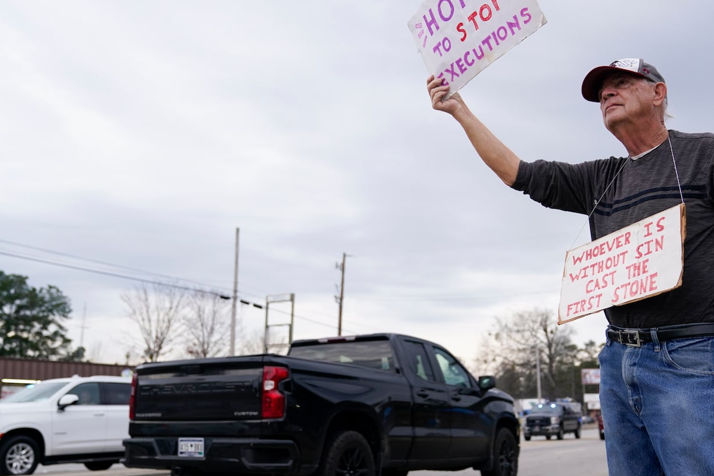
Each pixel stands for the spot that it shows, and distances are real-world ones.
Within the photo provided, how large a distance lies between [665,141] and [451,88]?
1126 mm

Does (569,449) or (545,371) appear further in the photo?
(545,371)

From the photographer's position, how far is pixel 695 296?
248 cm

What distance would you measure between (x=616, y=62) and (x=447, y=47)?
103cm

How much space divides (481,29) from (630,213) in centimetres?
127

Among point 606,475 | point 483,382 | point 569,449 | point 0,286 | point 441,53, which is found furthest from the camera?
point 0,286

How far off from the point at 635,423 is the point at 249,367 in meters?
4.33

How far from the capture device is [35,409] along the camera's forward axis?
1299cm

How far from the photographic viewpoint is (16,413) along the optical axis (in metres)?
12.7

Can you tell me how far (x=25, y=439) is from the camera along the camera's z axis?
12729mm

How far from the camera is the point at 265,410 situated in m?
6.25

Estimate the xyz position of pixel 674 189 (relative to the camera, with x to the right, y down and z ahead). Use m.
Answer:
(1.16, -0.18, 2.61)

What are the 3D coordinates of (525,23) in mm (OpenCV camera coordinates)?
(780, -993, 3345)

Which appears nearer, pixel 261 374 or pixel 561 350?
pixel 261 374

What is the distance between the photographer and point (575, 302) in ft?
9.49

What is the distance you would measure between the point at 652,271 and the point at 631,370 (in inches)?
14.0

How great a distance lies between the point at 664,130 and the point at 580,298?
75 cm

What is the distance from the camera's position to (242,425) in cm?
627

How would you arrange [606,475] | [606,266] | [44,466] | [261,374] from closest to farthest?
[606,266] < [261,374] < [606,475] < [44,466]

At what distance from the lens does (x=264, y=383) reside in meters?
6.31

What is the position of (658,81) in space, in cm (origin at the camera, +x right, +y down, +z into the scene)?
(120, -62, 284)

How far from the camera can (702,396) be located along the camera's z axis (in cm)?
235
